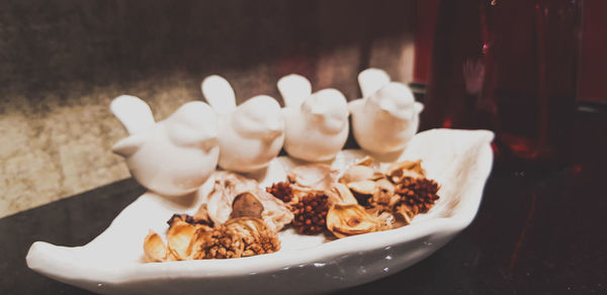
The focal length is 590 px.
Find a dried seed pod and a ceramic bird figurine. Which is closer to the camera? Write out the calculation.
Dried seed pod: at (236, 239), depth ≈ 28.3 cm
Ceramic bird figurine: at (168, 145), depth ≈ 31.2 cm
Compare the depths: 28.3 < 31.2
Answer: dried seed pod
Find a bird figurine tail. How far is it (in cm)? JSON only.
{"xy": [219, 94], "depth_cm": 36.7}
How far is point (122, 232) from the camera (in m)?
0.292
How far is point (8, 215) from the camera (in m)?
0.371
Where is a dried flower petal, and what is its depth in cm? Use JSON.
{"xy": [350, 220], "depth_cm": 31.8}
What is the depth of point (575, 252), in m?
0.337
